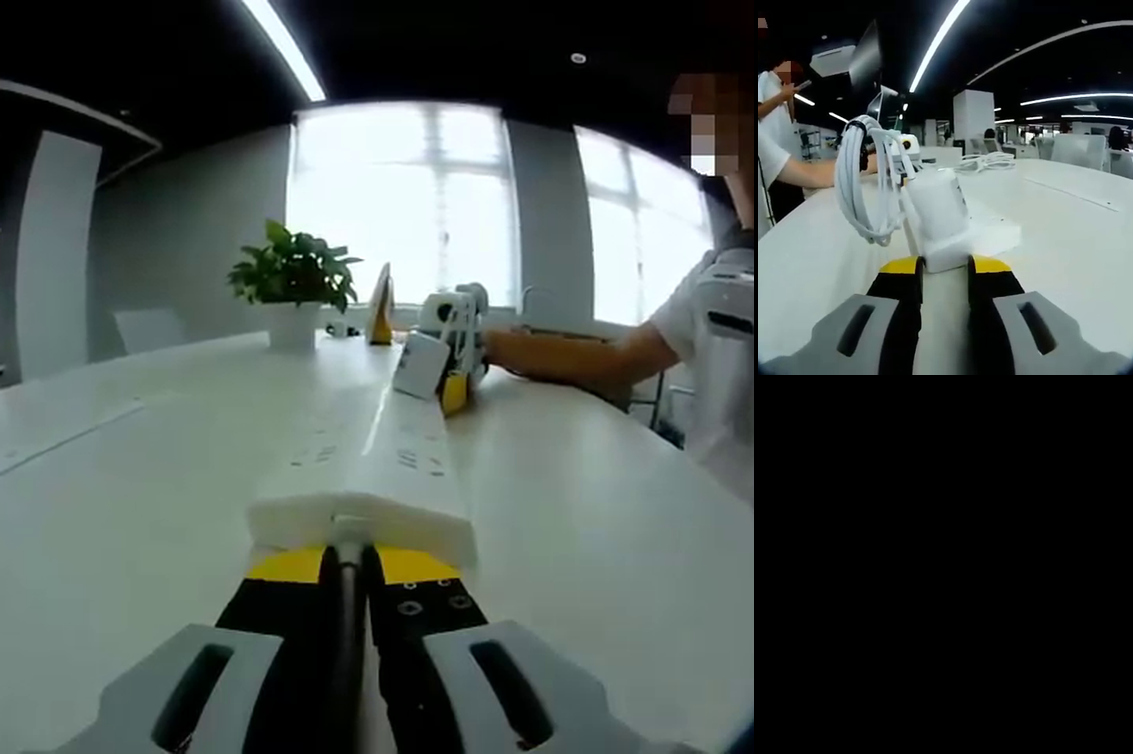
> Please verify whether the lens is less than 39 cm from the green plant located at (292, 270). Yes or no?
no
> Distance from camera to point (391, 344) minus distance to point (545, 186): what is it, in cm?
-103.7 cm
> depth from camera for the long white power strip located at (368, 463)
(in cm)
12.9 cm
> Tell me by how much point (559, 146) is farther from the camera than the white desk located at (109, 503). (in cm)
179.0 cm
